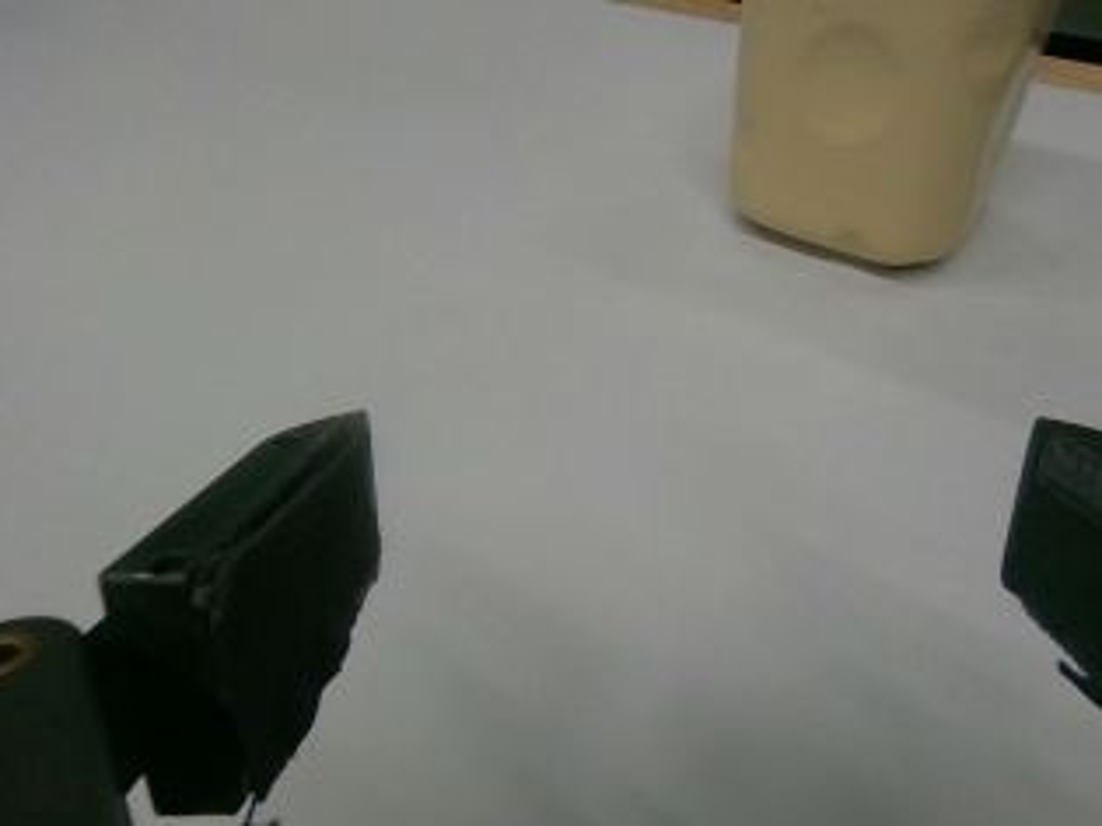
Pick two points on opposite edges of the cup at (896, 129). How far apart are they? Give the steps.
Real size ≈ 8.3 cm
Edge pixels: (737, 118), (1005, 137)
Size in the image = √((1005 − 737)² + (137 − 118)²) = 269 px
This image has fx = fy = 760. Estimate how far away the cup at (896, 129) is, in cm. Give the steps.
Depth = focal length × real size ÷ size in the image = 760 × 8.3 ÷ 269 = 23.4 cm
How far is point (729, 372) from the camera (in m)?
0.23
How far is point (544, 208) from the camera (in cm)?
30.2
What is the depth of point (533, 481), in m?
0.20
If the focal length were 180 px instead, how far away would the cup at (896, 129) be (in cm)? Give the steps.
Depth = focal length × real size ÷ size in the image = 180 × 8.3 ÷ 269 = 5.6 cm
